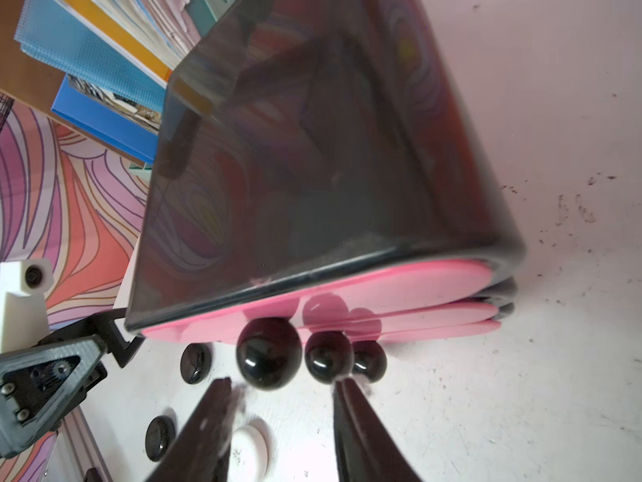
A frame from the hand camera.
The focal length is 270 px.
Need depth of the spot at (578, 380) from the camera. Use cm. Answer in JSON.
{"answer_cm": 18.9}

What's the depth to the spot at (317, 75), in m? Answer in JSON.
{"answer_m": 0.106}

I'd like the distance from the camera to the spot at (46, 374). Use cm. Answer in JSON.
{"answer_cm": 19.1}

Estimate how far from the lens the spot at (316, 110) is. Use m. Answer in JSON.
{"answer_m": 0.100}

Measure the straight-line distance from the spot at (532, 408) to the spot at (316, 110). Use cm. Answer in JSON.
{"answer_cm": 22.2}

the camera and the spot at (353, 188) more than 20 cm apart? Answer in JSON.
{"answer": false}

